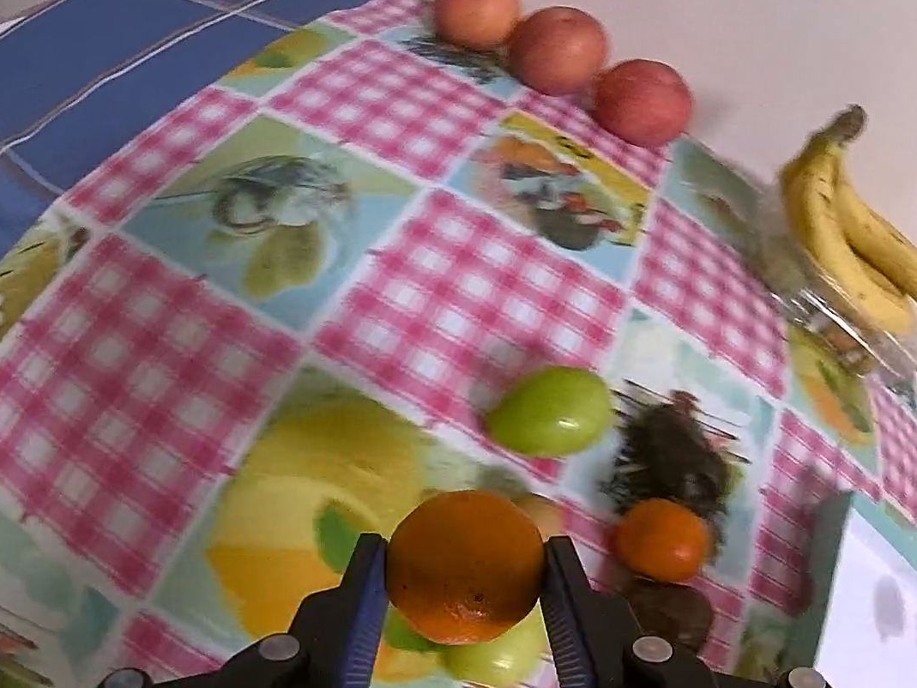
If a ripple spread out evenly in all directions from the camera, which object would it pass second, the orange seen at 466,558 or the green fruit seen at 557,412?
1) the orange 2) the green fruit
2
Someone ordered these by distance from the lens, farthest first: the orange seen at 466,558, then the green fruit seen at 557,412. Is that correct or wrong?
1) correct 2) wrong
2
